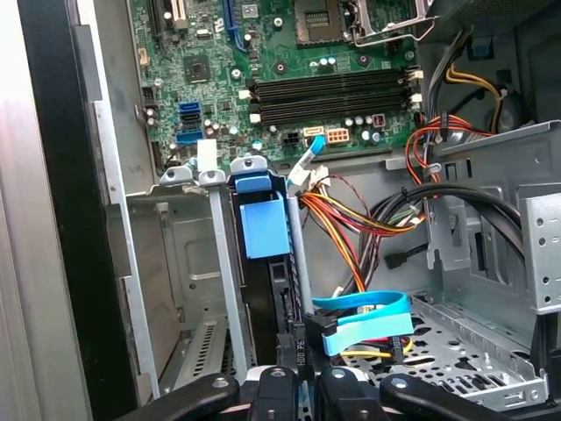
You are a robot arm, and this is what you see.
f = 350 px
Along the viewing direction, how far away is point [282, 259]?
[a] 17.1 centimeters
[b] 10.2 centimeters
a
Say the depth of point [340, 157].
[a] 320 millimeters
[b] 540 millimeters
a
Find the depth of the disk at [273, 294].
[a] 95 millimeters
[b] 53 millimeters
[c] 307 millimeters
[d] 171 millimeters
d
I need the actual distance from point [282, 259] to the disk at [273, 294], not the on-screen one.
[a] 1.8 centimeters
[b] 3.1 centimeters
a
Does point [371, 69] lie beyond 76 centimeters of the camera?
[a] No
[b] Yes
a
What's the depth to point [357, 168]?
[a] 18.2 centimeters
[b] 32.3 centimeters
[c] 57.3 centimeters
b
